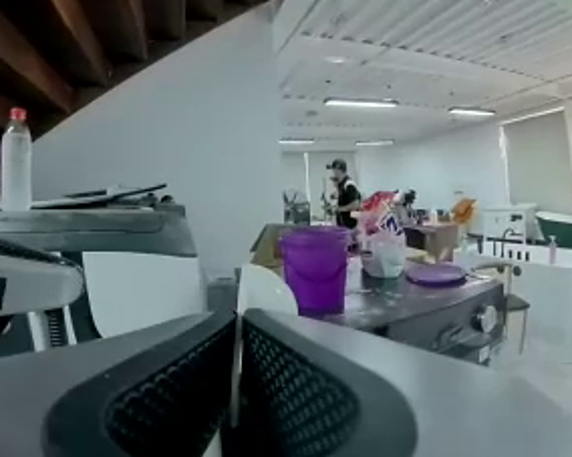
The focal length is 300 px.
How far from the point at (x=492, y=83) is the point at (x=226, y=188)? (Unit: meters) Answer in a sentence. Between the point at (x=226, y=188) and the point at (x=492, y=83), the distance is 4.31 meters.
Along the camera's depth axis, how much farther is the point at (x=458, y=89) than the point at (x=186, y=139)? (Unit: meters) Answer in a sentence. The camera's distance to the point at (x=458, y=89) is greater than its distance to the point at (x=186, y=139) by 2.39 meters.
Tell me the distance between the camera and the point at (x=170, y=121). (Unit: meters) Answer in a sentence. The range from the camera to the point at (x=170, y=121) is 1.65 meters.
How distant is the point at (x=186, y=139) from the point at (x=369, y=149)? (Unit: meters) Answer in a sentence. The actual distance between the point at (x=369, y=149) and the point at (x=186, y=139) is close to 4.25 meters.
Along the viewing direction, how far away is the point at (x=226, y=188)? (Unit: meters) Tell me briefly. The point at (x=226, y=188) sits 1.86 meters from the camera.
Estimate the distance from the camera to the point at (x=85, y=331). (Unit: meters) Answer in a sentence. Measured from the camera, the point at (x=85, y=331) is 0.49 meters away.
